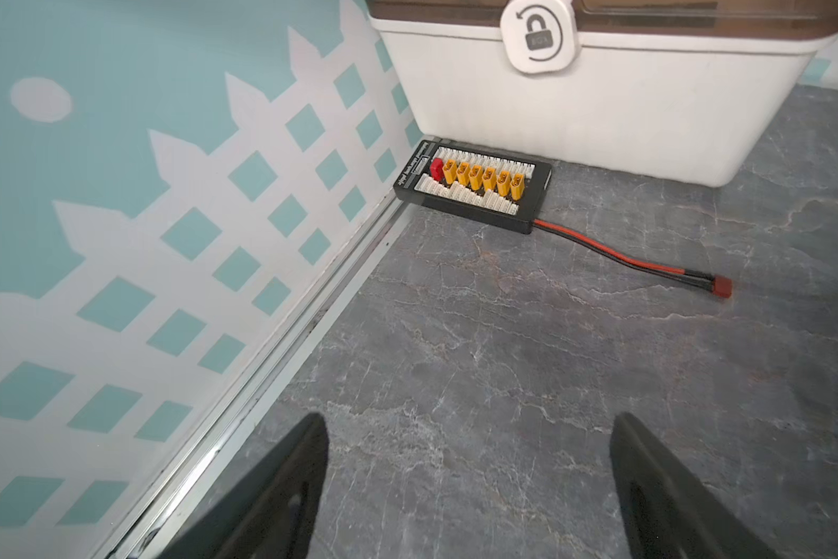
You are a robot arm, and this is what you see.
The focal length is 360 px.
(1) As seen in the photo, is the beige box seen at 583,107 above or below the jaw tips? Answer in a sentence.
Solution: In the photo, the beige box seen at 583,107 is above the jaw tips.
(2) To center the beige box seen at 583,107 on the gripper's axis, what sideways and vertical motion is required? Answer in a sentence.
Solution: Go 9.6 cm to the right and 4.6 cm up.
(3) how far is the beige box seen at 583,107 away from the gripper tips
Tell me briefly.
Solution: 25.7 cm, roughly.
